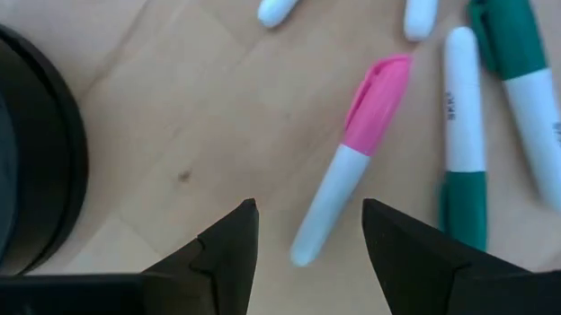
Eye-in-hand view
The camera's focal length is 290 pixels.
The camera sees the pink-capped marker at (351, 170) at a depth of 10.5 cm.
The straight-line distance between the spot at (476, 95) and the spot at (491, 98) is 1.2 cm.
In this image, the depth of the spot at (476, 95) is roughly 9.8 cm.
